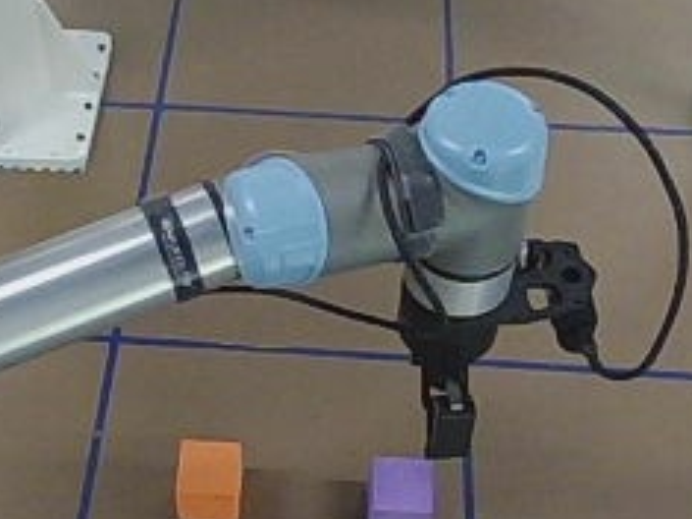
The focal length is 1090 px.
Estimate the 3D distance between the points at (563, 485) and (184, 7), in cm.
91.3
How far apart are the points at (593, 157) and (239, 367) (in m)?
0.578
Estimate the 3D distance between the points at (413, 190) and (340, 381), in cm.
59.0
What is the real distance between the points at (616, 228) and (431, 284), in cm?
72.3
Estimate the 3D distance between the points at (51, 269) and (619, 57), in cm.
110.0
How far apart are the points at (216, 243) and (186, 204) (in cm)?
3.5
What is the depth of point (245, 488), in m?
1.132
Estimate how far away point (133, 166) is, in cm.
141.2
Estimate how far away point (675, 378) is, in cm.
122.7
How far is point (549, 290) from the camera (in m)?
0.767
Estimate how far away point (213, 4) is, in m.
1.617
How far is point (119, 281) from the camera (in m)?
0.751
